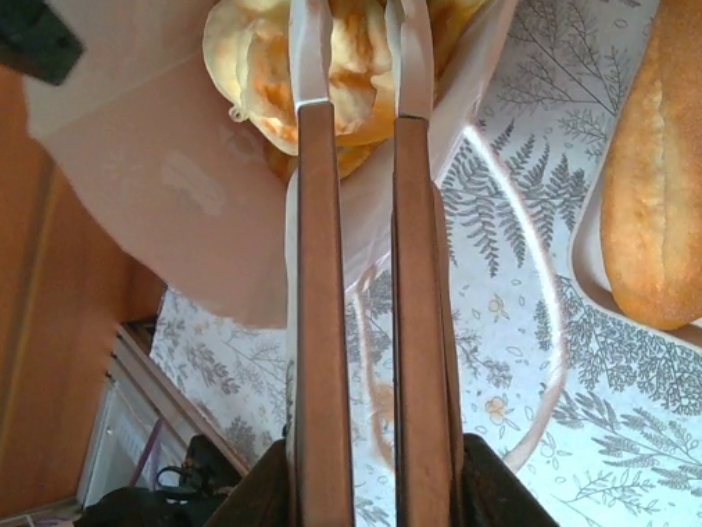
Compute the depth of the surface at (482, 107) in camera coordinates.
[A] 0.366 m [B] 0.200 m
[A]
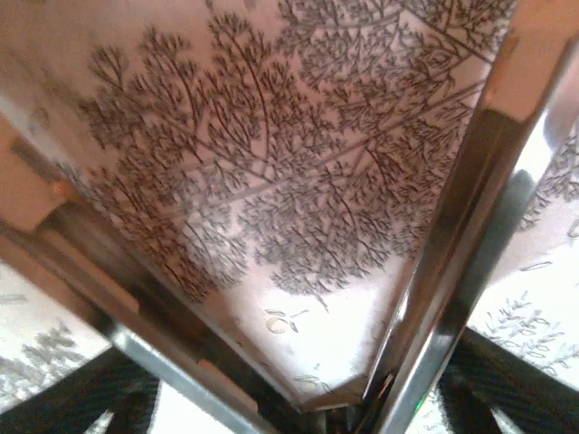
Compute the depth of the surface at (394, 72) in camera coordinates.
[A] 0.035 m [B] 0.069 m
[B]
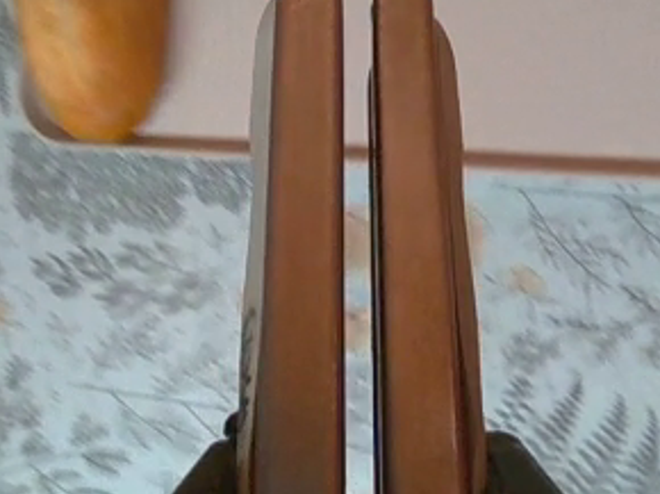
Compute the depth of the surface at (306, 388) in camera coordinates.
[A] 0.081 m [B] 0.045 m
[A]
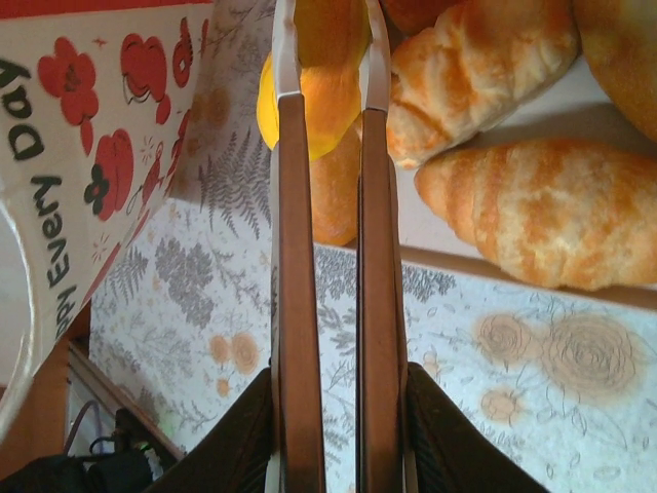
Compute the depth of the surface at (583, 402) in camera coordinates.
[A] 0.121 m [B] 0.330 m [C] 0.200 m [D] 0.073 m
[C]
